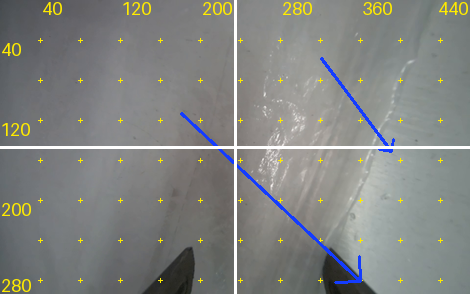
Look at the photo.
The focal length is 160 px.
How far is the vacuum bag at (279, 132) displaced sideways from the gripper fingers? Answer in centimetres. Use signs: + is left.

-2.4

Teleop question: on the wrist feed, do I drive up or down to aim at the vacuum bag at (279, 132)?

up

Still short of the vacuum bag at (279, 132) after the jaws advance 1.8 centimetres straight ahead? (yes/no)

yes

